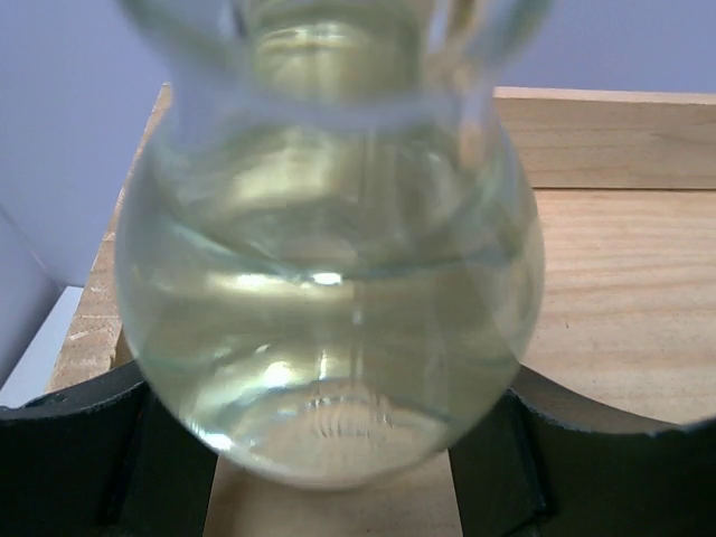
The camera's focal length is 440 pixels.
Q1. How far does the spot at (102, 35) lie from the point of view of this shot? Answer in a sentence.
A1. The photo places the spot at (102, 35) at a depth of 365 mm.

Q2. dist the spot at (710, 223) to the spot at (63, 75)? Answer in a sentence.
A2. The estimated distance from the spot at (63, 75) to the spot at (710, 223) is 518 mm.

Q3. From the camera, how far is the spot at (63, 75)? Answer in a sentence.
A3. From where the picture was taken, the spot at (63, 75) is about 399 mm away.

Q4. Tell me if the spot at (639, 317) is nearer to the camera than 90 mm. (Y/N)
A4. N

Q5. Checking: how far is the spot at (27, 388) from my camera right now? Answer in a sentence.
A5. By my estimate, the spot at (27, 388) is 579 mm from the camera.

Q6. What's nearer the camera in this picture, the spot at (60, 30) or the spot at (693, 106)? Answer in a sentence.
A6. When the spot at (60, 30) and the spot at (693, 106) are compared by distance to the camera, the closer is the spot at (693, 106).

